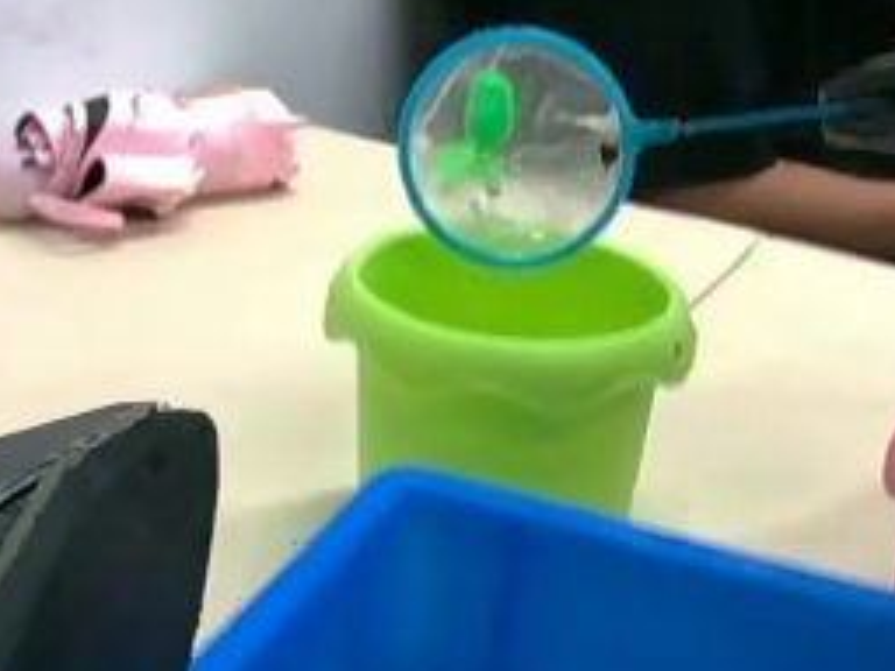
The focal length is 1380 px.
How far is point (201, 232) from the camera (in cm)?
70.7
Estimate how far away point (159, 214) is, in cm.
71.0
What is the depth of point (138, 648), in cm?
8.2
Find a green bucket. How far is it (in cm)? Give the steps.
Position in the image: (512, 379)
Edge pixels: (339, 341), (654, 386)
Size in the image = √((654 - 339)² + (386 - 341)²) = 318 px
Actual size ≈ 9.2 cm
Distance = focal length × actual size / size in the image = 1380 × 9.2 / 318 = 39.9 cm
